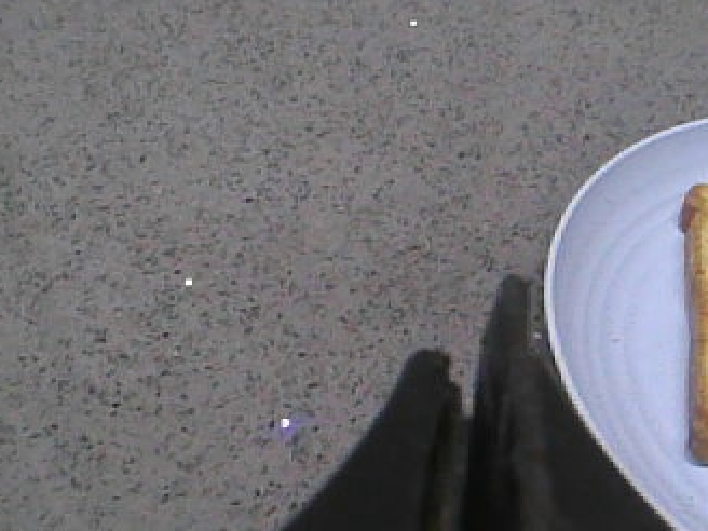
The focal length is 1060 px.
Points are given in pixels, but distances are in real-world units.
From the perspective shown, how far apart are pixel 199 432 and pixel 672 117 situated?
25.0 cm

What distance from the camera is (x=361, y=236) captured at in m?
0.405

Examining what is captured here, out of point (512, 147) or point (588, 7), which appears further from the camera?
point (588, 7)

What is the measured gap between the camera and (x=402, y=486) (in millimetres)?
91

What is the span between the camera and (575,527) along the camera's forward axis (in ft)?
0.270

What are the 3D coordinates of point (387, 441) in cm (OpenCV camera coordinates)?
(0.3, 1.6, 10.1)

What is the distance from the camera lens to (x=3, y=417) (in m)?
0.350

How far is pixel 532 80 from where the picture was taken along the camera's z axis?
0.476 metres

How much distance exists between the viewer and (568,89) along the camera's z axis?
18.55 inches

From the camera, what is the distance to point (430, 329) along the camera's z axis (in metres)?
0.374

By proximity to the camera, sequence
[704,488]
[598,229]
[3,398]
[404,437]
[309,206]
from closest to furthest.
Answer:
[404,437], [704,488], [3,398], [598,229], [309,206]

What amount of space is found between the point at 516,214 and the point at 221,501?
6.33 inches

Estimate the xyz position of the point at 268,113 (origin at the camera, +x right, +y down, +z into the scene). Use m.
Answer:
(-0.036, -0.065, 0.458)

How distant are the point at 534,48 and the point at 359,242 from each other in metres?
0.155

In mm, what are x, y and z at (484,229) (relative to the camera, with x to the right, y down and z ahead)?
(50, -14, 408)

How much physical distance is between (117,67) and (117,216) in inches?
3.80

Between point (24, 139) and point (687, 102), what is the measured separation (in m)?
0.284

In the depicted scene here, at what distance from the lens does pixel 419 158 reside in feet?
1.435

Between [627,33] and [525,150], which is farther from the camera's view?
[627,33]

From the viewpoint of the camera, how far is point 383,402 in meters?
0.364

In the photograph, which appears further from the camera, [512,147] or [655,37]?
[655,37]

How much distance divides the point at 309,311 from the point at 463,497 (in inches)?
10.68

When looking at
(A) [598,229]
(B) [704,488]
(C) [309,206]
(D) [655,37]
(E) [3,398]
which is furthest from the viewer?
(D) [655,37]
